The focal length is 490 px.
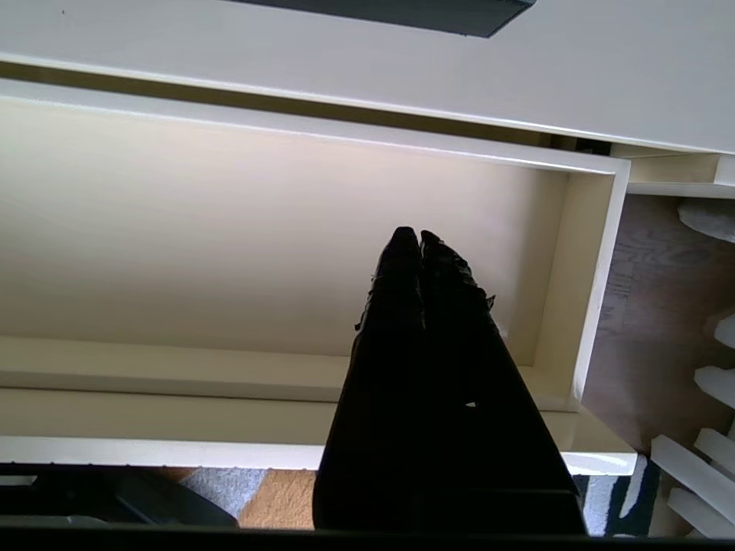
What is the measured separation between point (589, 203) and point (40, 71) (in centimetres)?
36.5

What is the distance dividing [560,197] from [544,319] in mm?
105

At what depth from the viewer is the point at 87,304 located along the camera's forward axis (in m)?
0.388

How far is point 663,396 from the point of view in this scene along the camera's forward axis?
808mm

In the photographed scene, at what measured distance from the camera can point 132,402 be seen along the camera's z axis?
0.338 metres

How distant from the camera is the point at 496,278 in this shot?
1.365 feet

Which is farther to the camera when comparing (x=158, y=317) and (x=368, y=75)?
(x=158, y=317)

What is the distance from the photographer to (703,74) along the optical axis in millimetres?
271

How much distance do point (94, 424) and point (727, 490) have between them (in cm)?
85.6

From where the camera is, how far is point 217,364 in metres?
0.386

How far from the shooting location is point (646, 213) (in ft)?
2.461

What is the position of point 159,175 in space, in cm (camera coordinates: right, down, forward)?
(-15.5, -7.4, 36.9)

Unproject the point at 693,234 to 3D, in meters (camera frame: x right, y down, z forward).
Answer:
(0.510, -0.064, 0.764)

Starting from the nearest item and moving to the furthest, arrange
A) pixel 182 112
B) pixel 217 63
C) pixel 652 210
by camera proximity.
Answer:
pixel 217 63 → pixel 182 112 → pixel 652 210

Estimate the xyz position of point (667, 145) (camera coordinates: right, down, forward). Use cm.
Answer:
(17.2, -7.4, 28.0)

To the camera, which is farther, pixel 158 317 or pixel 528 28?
pixel 158 317

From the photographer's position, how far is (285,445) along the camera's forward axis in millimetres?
313

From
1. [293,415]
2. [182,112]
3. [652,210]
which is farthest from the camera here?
[652,210]

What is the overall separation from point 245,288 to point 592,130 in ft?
0.891

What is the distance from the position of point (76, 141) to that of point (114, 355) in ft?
0.528

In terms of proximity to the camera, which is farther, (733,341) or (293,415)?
(733,341)

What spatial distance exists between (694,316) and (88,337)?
2.783 ft

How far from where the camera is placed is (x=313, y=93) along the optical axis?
249 millimetres
